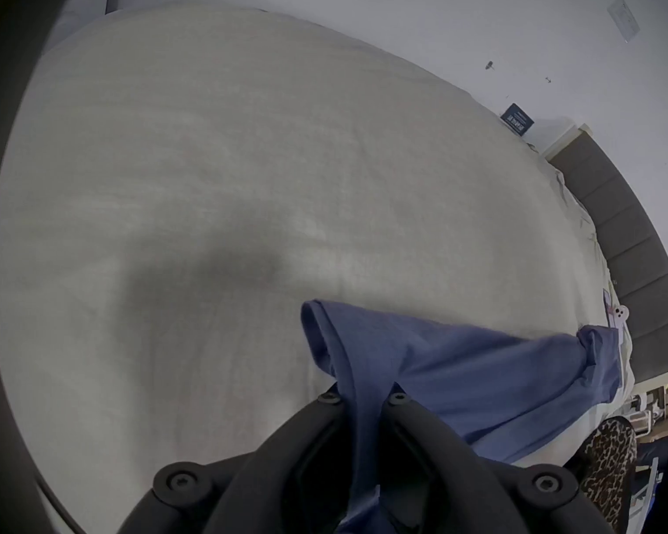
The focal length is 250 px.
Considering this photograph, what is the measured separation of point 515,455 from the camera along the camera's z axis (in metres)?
0.149

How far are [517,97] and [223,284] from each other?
4.278 feet

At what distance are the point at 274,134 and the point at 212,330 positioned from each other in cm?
18.3

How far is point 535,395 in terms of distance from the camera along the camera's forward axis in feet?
0.587

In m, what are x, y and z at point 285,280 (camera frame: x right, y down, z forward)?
(-0.032, 0.009, 0.162)

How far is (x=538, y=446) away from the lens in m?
0.155

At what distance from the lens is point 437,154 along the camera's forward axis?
1.049ft

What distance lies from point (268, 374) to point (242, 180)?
5.62 inches

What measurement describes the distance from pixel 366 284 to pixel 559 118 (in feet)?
4.660

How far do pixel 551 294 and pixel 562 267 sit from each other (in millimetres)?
151

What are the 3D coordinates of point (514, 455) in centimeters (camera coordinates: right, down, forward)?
(16.9, 18.6, 14.9)

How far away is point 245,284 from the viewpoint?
0.152 metres

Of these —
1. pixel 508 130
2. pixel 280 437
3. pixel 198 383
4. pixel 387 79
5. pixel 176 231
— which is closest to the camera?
pixel 280 437

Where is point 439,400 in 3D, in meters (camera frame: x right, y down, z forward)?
(0.076, 0.100, 0.155)

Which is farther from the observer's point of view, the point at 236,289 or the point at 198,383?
the point at 236,289

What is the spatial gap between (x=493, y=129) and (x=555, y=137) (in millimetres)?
701

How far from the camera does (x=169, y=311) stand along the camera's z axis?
5.06 inches

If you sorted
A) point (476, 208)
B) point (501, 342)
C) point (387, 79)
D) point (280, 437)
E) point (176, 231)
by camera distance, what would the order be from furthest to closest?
1. point (387, 79)
2. point (476, 208)
3. point (501, 342)
4. point (176, 231)
5. point (280, 437)

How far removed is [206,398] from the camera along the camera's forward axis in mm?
116

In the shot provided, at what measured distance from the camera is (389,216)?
8.75 inches

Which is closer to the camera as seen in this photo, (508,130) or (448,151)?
(448,151)

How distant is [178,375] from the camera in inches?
4.56

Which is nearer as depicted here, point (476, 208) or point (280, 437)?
point (280, 437)
